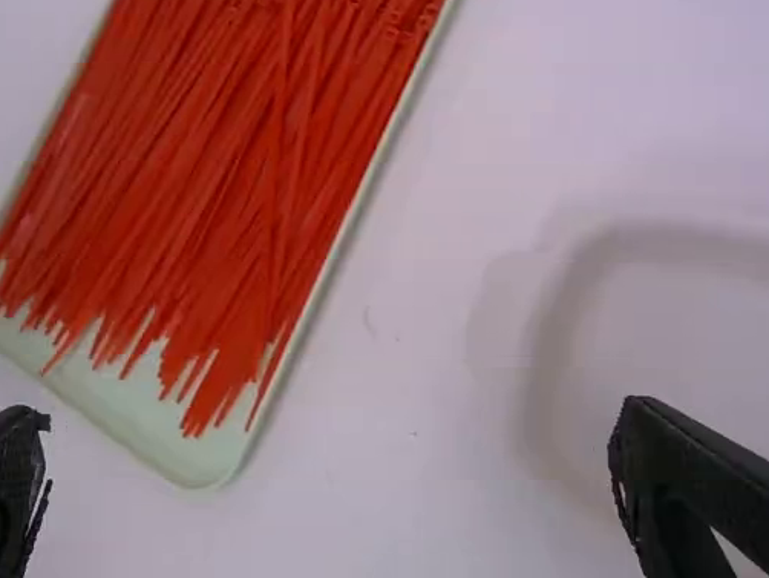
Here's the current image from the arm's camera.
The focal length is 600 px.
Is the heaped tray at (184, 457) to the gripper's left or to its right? For the heaped tray at (184, 457), it's left.
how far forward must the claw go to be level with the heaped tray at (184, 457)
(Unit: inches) The heaped tray at (184, 457) is 7in ahead.
